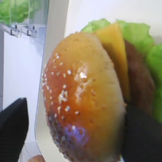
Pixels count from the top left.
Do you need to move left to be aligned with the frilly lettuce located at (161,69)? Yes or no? No
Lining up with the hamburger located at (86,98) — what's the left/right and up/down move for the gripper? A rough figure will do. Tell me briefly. Move 8mm right and 26mm up.
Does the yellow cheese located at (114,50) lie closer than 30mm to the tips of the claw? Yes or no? No
